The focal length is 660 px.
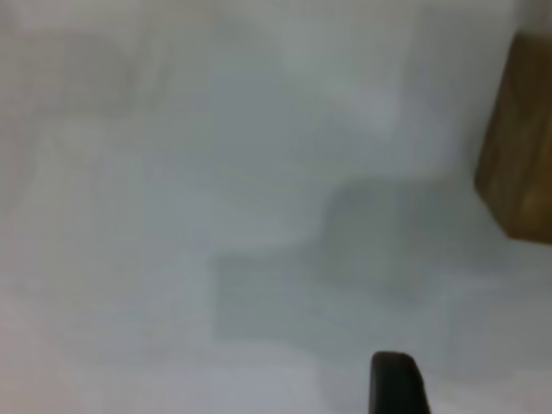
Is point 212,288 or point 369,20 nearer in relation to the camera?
point 369,20

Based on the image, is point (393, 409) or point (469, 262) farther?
point (469, 262)

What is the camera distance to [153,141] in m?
0.17

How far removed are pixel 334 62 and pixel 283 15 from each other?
1.7 cm

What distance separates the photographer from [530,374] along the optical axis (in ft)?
0.62

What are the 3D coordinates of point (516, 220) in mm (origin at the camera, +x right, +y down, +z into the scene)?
(51, 3, 141)

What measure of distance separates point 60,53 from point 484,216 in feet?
0.38

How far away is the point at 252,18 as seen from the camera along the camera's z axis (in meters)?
0.16

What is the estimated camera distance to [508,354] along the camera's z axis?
0.19 meters

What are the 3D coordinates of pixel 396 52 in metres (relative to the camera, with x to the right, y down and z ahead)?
(0.029, -0.037, 0.161)

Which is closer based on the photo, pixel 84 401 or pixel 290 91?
pixel 290 91

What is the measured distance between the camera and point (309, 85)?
0.541 feet

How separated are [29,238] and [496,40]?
132 mm

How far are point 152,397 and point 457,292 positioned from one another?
0.312 feet

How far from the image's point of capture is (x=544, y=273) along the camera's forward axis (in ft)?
0.58

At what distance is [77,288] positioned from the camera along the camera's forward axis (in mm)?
188

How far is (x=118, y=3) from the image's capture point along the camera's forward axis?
0.16m

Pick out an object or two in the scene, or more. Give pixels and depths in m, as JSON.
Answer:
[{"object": "pale counter", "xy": [153, 225], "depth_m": 0.180}]
